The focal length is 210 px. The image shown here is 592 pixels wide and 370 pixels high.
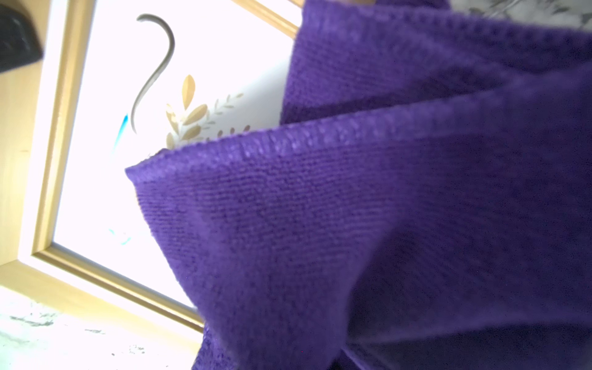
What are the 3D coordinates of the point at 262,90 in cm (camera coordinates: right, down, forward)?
(-1.2, -3.7, 9.2)

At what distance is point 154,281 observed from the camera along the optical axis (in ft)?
0.436

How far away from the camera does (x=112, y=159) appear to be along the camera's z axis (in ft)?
0.361

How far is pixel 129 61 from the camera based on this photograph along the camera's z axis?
0.096m

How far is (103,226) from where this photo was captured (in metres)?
0.123

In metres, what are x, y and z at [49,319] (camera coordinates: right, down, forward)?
(-0.175, 0.095, 0.151)

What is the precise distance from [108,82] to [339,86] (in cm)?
10.8

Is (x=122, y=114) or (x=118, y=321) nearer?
(x=122, y=114)

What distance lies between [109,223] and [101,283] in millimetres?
46

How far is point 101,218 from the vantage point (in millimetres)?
122

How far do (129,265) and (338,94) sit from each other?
15.2 centimetres

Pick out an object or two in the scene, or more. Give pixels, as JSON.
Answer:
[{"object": "cloth", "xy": [351, 208]}]

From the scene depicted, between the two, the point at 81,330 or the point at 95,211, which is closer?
the point at 95,211

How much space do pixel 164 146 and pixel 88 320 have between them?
0.468ft

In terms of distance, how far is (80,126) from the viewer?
0.106 metres

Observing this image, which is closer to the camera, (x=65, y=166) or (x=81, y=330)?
(x=65, y=166)

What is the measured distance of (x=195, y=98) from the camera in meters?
0.098

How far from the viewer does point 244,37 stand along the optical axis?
8.8 cm
